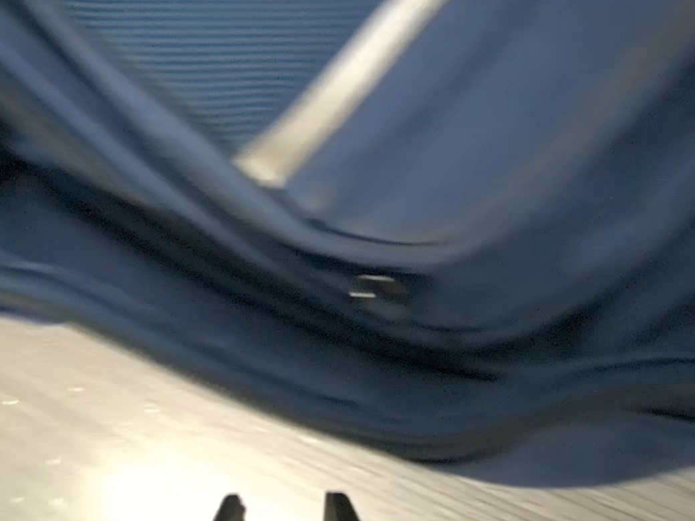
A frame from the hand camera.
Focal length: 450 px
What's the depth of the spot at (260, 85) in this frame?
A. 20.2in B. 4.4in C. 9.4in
B.
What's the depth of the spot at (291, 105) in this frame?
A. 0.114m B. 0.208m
A.
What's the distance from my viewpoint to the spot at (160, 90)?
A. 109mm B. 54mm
A.
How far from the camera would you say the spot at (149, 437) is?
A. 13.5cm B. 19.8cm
B.
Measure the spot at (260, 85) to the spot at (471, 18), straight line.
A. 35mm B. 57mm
B.
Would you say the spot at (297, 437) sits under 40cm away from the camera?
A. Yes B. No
A.
